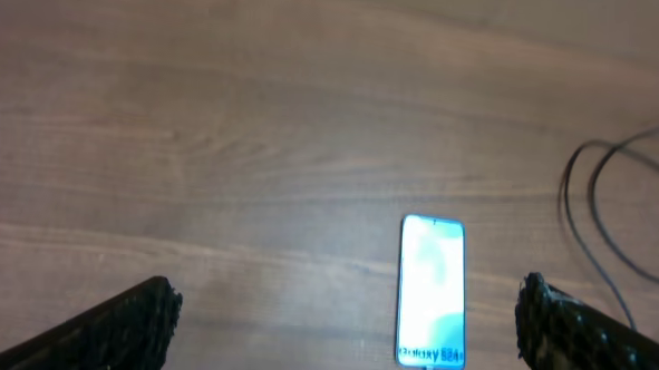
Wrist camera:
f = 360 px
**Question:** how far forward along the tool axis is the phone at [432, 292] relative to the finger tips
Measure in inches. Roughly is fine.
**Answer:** 9

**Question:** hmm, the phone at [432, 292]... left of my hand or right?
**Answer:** right

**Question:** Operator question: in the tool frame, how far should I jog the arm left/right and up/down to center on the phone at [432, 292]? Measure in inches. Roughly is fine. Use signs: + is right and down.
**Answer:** [3, 9]

